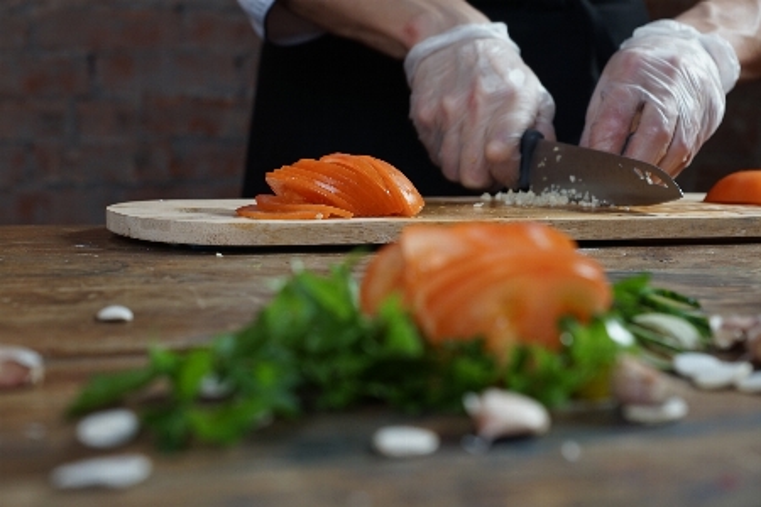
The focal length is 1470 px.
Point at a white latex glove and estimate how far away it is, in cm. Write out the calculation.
Location: (476, 103)
Edge pixels: (454, 29), (499, 186)
Apparent size = sqrt((499 - 454)**2 + (186 - 29)**2) = 163 px
True size ~ 12.4 cm
Distance = focal length * true size / apparent size = 1470 * 12.4 / 163 = 111.8 cm
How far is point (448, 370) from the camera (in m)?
0.59
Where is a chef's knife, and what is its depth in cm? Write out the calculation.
Location: (591, 174)
Edge pixels: (521, 159), (680, 193)
Apparent size = sqrt((680 - 521)**2 + (193 - 159)**2) = 163 px
True size ~ 11.2 cm
Distance = focal length * true size / apparent size = 1470 * 11.2 / 163 = 101.0 cm
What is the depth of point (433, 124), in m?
1.13
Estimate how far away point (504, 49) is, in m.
1.12
